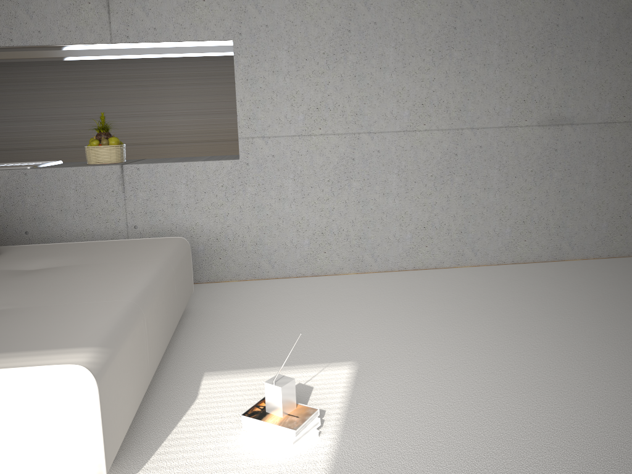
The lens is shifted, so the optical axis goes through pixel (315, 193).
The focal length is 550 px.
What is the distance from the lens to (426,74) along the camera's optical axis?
14.8ft

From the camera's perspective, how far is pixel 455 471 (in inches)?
77.4

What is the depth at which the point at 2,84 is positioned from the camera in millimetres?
8089

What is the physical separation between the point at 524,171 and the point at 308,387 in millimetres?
2948

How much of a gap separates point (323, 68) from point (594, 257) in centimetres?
290

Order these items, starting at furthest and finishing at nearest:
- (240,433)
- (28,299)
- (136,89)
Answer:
(136,89) > (28,299) > (240,433)

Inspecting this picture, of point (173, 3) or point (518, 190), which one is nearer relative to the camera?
point (173, 3)

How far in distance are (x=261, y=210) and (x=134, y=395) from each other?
7.91 ft

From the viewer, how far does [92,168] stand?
172 inches

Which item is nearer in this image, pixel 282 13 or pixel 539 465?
pixel 539 465

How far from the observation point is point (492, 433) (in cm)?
220

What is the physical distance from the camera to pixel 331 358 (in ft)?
9.72

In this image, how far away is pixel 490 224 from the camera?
4.70m

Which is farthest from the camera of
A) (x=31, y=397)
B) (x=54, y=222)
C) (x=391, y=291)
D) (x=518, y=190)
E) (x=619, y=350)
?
(x=518, y=190)

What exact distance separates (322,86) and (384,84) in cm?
51

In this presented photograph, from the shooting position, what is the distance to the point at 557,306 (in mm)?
3639

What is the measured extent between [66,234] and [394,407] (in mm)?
3147

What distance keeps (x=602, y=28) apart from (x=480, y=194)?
5.62ft

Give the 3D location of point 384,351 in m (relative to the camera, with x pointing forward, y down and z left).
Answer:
(3.03, 0.88, -0.38)

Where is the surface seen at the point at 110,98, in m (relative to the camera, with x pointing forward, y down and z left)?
(8.24, -1.43, 3.10)

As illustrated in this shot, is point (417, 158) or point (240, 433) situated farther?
point (417, 158)

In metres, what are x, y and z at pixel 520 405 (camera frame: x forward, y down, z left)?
(2.40, 0.93, -0.90)

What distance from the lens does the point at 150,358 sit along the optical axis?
252 cm
